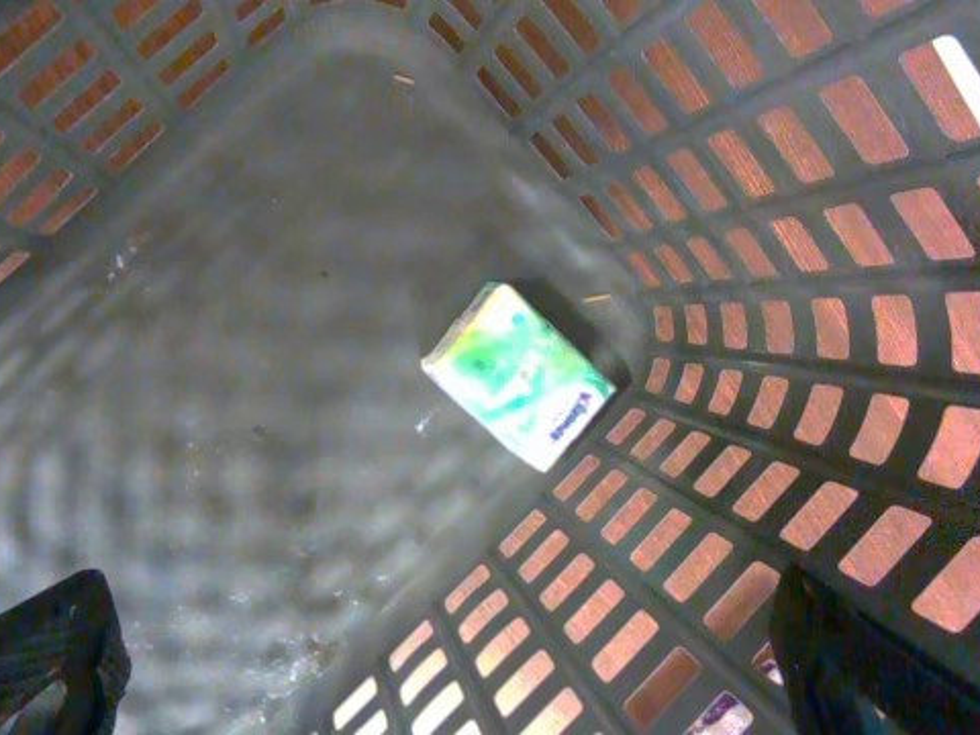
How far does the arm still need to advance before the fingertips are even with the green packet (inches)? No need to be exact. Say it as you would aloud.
seven inches
